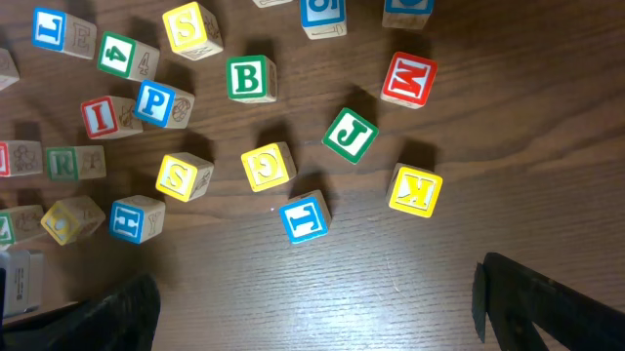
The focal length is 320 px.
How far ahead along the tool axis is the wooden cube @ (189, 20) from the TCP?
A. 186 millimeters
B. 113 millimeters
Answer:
A.
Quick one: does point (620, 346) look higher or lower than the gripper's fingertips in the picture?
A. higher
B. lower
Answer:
B.
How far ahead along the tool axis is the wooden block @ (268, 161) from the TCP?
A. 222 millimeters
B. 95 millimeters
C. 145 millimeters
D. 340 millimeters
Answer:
C.
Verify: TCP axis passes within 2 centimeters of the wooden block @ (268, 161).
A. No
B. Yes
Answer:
A.
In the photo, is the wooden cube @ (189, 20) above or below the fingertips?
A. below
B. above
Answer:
B.
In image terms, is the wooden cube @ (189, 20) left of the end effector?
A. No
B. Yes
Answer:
B.
